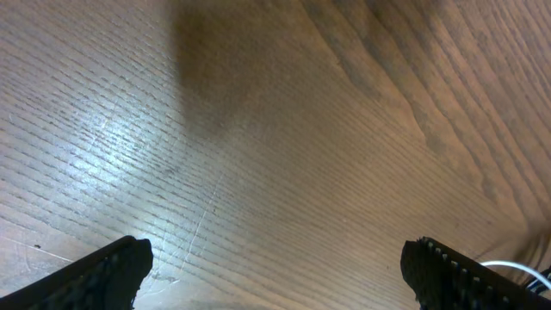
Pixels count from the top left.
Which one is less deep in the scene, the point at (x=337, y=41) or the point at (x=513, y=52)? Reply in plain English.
Between the point at (x=337, y=41) and the point at (x=513, y=52), the one more in the foreground is the point at (x=337, y=41).
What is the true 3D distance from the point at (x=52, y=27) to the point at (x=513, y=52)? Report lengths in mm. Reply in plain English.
The point at (x=513, y=52) lies at a distance from the point at (x=52, y=27) of about 285mm.
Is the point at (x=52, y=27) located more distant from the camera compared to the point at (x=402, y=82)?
No.
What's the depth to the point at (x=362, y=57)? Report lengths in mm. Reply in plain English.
The distance between the lens and the point at (x=362, y=57) is 173mm.
